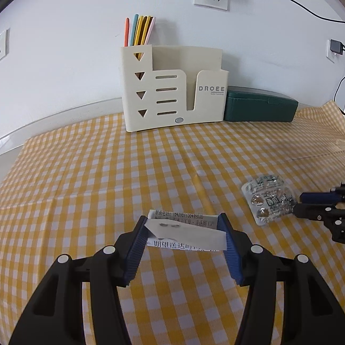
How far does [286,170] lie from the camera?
213mm

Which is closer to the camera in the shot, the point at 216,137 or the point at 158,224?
the point at 158,224

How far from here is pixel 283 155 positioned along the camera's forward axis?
246mm

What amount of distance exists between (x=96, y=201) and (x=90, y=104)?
0.275m

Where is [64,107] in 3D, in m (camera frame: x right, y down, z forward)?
(-0.271, -0.162, 0.320)

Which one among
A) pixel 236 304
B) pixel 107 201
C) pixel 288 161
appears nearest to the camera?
pixel 236 304

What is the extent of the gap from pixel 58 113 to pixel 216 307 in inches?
18.45

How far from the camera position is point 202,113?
1.018 ft

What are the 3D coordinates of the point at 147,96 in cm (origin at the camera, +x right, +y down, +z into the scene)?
(-4.5, -13.3, 26.0)

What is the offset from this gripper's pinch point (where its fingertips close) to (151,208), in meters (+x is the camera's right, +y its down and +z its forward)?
(-0.030, 0.001, 0.039)

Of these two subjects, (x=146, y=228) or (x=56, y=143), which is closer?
(x=146, y=228)

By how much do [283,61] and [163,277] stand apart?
1.957ft

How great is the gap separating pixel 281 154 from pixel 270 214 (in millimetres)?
153

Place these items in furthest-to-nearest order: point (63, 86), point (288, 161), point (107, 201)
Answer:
point (63, 86)
point (288, 161)
point (107, 201)

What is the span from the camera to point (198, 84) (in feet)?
0.873

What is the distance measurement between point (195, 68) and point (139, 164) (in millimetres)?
220

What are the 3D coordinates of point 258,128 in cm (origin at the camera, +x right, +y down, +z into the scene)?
(19.2, -10.1, 32.3)

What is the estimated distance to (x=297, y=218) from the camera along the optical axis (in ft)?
0.479

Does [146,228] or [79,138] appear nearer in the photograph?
[146,228]

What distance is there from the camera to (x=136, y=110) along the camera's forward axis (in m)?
0.273

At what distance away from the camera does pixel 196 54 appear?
25.8 cm

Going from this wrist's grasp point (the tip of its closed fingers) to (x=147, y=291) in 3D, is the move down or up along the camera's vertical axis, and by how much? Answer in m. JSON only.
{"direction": "down", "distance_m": 0.058}

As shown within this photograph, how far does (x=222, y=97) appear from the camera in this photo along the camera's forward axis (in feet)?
0.961

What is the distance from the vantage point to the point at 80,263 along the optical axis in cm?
6.6

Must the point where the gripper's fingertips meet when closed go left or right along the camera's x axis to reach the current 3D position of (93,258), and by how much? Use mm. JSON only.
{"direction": "left", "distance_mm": 46}

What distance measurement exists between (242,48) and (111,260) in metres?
0.484

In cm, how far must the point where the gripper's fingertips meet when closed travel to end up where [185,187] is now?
6.6
